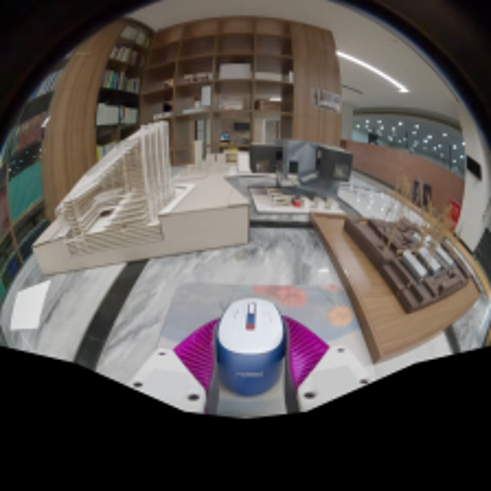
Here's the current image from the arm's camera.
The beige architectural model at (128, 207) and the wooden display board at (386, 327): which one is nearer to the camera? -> wooden display board
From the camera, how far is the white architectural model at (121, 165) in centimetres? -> 32.6
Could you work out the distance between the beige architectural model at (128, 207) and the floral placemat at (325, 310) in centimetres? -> 35.7
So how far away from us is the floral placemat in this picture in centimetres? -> 24.7
